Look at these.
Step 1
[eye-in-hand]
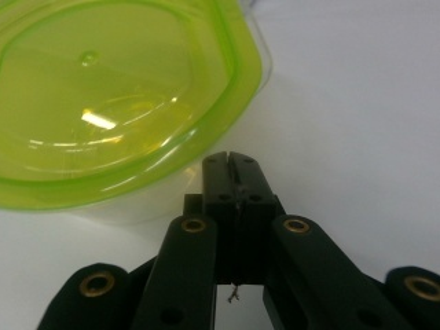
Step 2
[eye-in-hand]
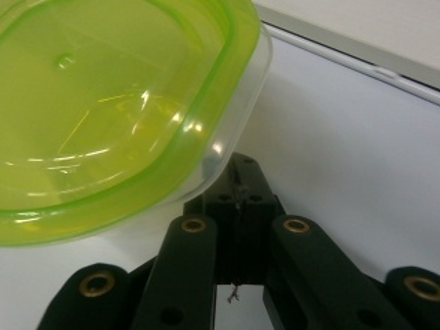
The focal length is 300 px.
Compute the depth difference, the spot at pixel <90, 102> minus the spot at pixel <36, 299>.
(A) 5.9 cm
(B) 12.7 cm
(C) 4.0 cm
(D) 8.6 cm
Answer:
C
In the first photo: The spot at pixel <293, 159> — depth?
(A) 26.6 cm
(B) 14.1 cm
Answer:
B
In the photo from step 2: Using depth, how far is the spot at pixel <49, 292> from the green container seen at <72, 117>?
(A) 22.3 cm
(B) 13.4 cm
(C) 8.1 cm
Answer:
C
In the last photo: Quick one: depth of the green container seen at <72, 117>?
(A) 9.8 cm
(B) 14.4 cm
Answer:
B
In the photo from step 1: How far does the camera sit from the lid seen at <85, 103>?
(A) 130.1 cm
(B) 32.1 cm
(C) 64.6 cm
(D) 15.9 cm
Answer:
D
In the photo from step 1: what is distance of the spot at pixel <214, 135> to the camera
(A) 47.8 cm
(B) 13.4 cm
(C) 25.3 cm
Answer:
B
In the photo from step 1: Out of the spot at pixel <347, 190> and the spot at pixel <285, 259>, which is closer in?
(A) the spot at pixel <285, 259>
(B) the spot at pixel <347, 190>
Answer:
A
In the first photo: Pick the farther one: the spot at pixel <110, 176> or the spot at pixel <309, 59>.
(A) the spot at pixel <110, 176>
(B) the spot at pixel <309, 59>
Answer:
B
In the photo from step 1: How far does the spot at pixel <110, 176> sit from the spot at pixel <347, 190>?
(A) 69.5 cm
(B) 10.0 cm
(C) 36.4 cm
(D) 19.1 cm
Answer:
B
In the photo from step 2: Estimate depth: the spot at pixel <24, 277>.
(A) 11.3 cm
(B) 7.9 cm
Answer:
A
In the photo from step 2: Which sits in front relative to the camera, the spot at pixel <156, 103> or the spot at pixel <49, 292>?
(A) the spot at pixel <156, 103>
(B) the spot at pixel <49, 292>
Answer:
B
